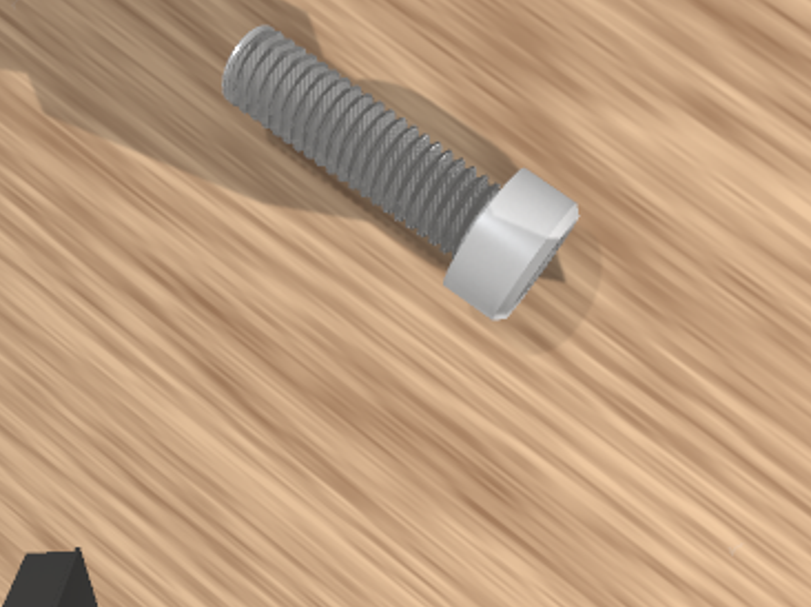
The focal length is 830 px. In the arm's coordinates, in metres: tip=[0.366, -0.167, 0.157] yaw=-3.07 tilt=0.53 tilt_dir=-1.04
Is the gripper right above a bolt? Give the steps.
Bolt: pixel (404, 171)
Where the gripper would land: (546, 465)
Error right in the image ≈ -0.024 m
Error up in the image ≈ 0.055 m
Image right, in the arm's axes = (cos(yaw), sin(yaw)) = (cos(-3.07), sin(-3.07)) = (-0.997, -0.072)
Image up, in the arm's axes = (-sin(yaw), cos(yaw)) = (0.072, -0.997)
Move = error right × image right + error up × image up = -0.024 × (-0.997, -0.072) + 0.055 × (0.072, -0.997) = (0.028, -0.053) m
Goal = tip + move = (0.366, -0.167) + (0.028, -0.053) = (0.394, -0.220) m
Length of the move = √(0.028² + (-0.053)²) = 0.060 m
Lined up (within 0.02 m)? 0.060 ≥ 0.02, so no
